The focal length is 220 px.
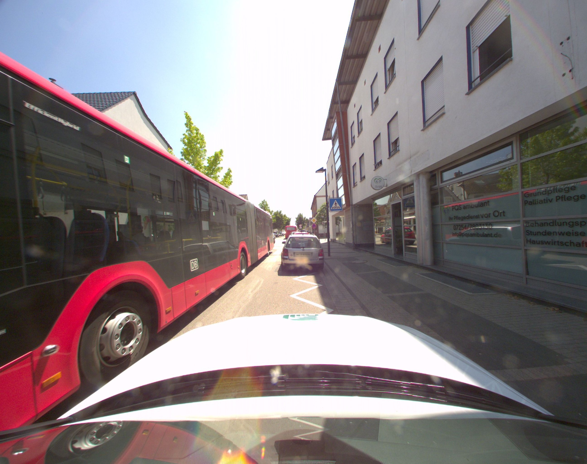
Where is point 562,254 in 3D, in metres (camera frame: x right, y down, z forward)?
(4.51, 0.40, 3.73)

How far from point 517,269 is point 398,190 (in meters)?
6.71

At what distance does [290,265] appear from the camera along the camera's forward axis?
808 centimetres

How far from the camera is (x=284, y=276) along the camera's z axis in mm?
7820

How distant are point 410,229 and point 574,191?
18.8ft

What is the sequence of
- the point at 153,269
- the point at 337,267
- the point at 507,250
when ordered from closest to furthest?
the point at 153,269, the point at 507,250, the point at 337,267

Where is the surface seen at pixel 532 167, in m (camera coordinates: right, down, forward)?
(4.66, -1.23, 4.35)

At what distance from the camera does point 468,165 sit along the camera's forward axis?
22.3ft

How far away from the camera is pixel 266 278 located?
7.49 m

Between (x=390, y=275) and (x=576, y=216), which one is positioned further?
(x=390, y=275)

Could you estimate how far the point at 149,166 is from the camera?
2.97 metres

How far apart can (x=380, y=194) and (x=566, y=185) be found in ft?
26.7

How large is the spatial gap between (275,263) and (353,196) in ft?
26.4

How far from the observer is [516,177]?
14.4ft

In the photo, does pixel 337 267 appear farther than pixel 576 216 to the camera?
Yes

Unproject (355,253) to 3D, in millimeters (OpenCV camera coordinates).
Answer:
(3395, 1338, 12942)

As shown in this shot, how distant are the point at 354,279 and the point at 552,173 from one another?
4871 millimetres

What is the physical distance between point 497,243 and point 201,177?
6676mm

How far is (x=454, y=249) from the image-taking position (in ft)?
20.8

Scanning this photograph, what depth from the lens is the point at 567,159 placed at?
14.3 feet

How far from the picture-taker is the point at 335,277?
290 inches

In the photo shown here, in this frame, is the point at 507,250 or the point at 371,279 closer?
the point at 507,250

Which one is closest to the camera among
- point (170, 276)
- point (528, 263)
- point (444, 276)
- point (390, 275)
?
point (170, 276)
